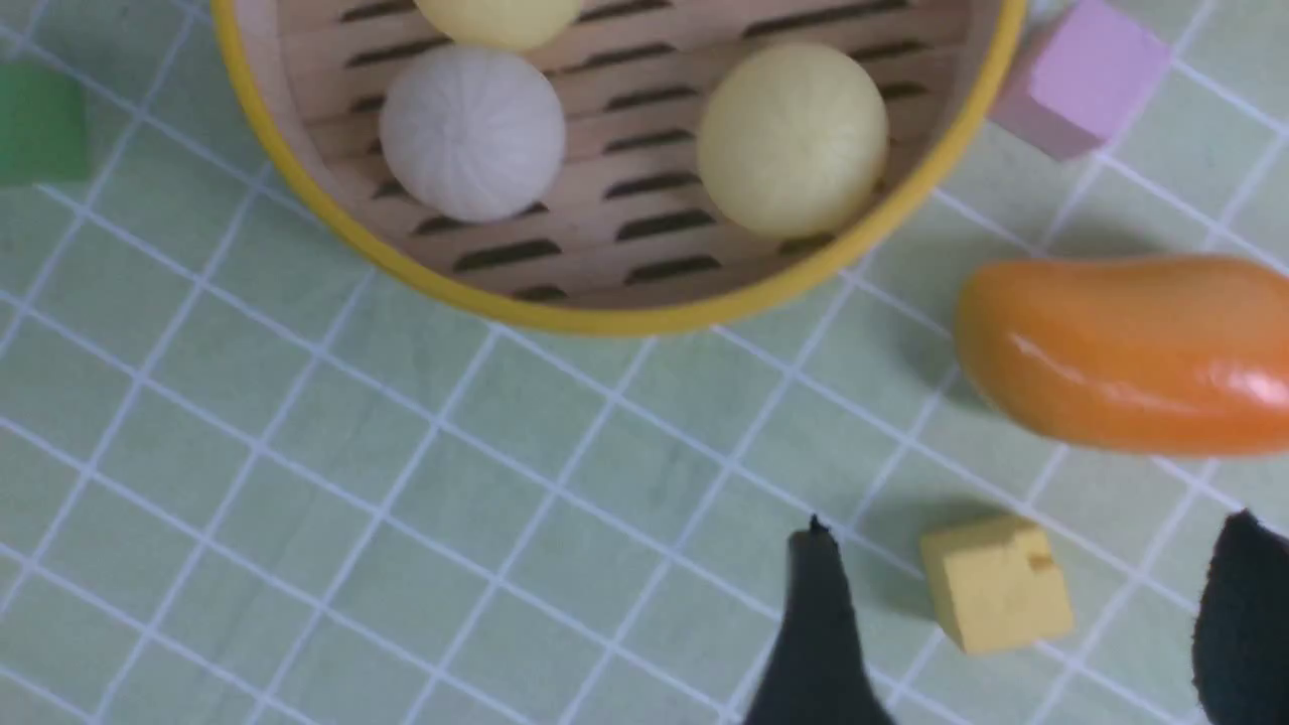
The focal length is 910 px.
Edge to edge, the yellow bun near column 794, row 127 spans 5.5 cm.
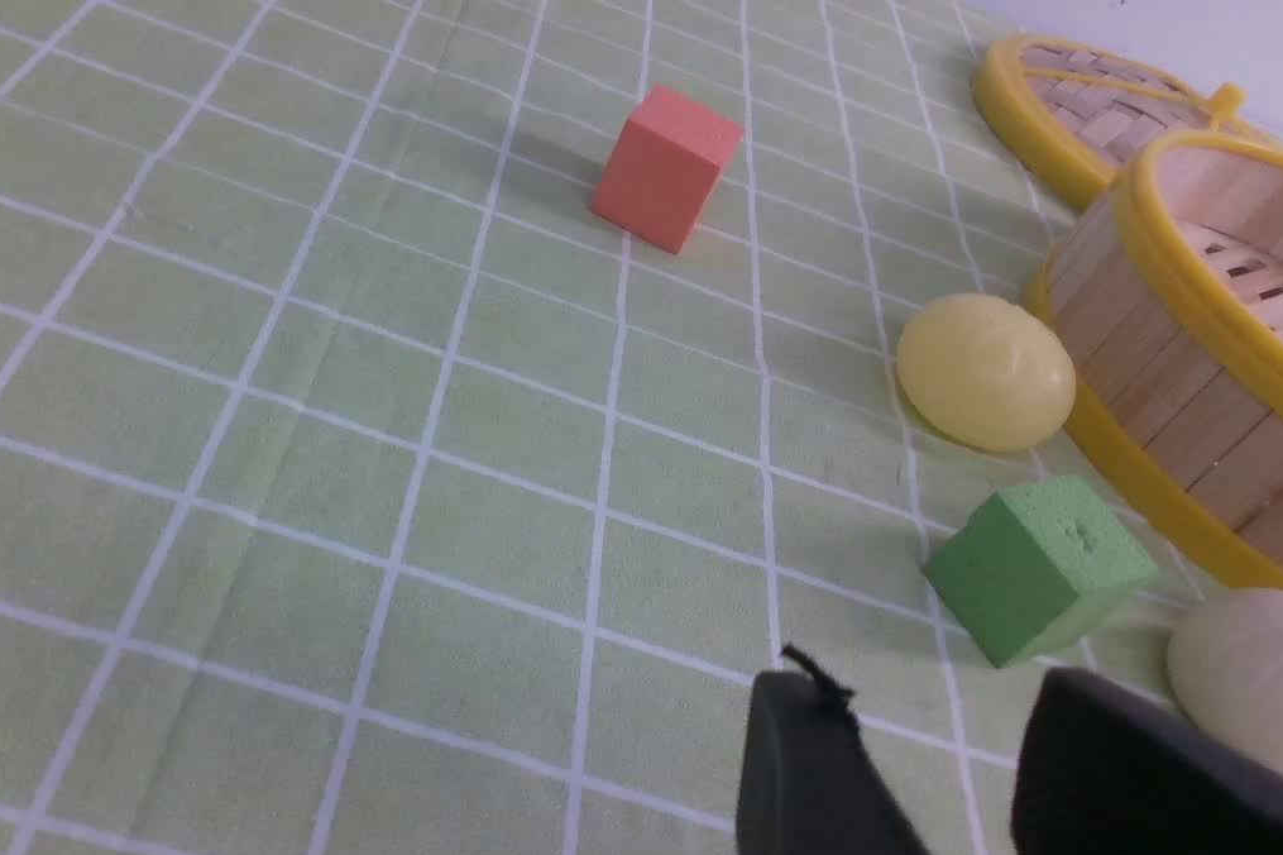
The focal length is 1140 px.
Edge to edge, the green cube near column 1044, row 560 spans 5.0 cm.
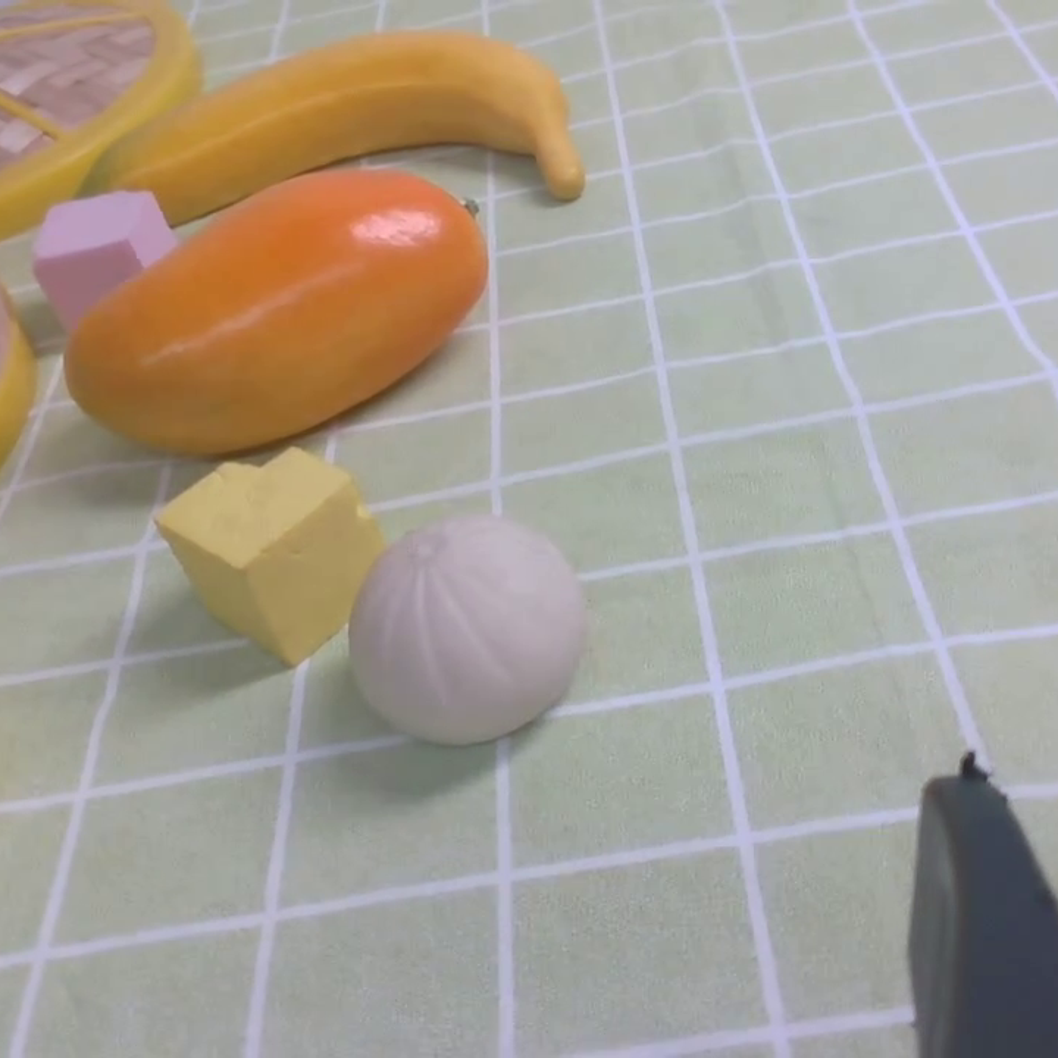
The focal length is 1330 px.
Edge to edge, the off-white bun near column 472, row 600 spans 5.0 cm.
